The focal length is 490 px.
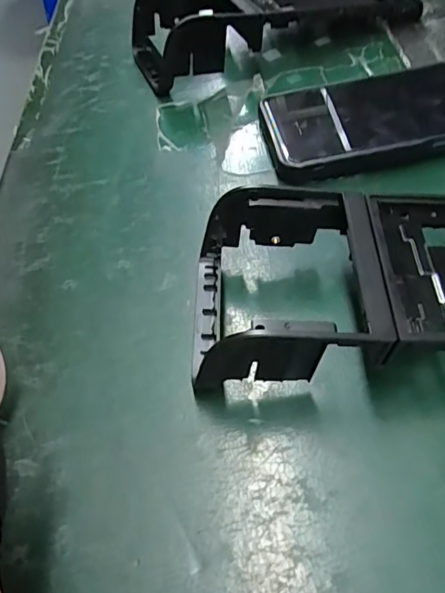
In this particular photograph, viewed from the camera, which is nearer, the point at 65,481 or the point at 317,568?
the point at 317,568

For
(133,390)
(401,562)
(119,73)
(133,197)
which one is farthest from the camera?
(119,73)

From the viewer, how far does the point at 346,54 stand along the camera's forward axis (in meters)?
0.366

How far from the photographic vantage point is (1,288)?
0.835ft

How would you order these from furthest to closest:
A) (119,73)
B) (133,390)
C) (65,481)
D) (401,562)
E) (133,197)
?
1. (119,73)
2. (133,197)
3. (133,390)
4. (65,481)
5. (401,562)

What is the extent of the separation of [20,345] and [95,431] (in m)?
0.061

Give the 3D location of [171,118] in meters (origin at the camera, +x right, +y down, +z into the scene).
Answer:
(-0.034, -0.121, 0.333)

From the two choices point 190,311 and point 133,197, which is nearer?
point 190,311

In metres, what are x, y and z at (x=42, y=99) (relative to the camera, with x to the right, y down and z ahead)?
(-0.133, -0.147, 0.372)

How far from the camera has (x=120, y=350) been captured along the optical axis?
0.724 feet

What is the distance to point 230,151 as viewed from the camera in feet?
0.992

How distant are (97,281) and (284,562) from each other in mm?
154

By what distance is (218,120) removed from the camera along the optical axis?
329 mm

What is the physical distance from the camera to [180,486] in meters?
0.182

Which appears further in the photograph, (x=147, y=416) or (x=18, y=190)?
(x=18, y=190)

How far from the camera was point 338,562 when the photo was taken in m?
0.159

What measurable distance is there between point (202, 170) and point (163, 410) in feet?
0.498

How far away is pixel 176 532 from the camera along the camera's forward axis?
6.77 inches

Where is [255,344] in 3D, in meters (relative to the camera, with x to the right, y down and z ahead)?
(0.011, 0.016, 0.166)

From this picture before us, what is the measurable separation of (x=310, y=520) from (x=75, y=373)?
0.116 meters

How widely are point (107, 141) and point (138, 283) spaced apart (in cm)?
13.1

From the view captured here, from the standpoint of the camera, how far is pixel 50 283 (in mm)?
251

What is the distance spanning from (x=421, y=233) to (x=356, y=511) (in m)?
0.115
